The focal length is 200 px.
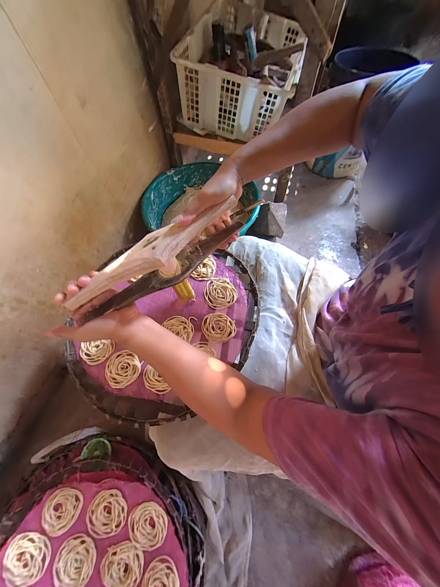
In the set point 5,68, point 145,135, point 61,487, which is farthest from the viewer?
point 145,135

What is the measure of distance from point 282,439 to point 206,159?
1284mm

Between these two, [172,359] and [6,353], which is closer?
[172,359]

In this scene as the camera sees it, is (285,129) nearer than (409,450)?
No

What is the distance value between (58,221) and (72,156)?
164mm

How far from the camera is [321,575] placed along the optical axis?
0.412m

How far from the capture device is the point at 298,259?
1.801 feet

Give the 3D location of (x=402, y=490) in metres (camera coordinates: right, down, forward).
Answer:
(0.116, 0.126, 0.125)

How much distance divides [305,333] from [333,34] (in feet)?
2.258

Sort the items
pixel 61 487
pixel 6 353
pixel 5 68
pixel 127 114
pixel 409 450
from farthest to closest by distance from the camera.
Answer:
pixel 127 114
pixel 6 353
pixel 61 487
pixel 5 68
pixel 409 450

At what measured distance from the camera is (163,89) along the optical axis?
0.631m

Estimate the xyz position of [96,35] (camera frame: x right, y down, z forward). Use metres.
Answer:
(-0.290, -0.606, 0.460)

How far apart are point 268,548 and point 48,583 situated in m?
0.424

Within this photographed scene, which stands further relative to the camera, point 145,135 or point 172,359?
point 145,135

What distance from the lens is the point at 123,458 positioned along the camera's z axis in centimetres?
42.0

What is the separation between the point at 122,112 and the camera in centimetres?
58.3

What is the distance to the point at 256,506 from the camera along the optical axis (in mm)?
458

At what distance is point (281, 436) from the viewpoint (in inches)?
7.93

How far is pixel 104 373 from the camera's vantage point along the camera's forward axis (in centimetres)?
37.3

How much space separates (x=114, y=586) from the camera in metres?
0.341

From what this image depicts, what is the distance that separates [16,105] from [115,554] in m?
0.846

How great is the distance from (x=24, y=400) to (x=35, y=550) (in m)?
0.297

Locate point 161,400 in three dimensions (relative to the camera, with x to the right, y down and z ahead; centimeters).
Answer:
(-10.3, 18.8, 34.6)
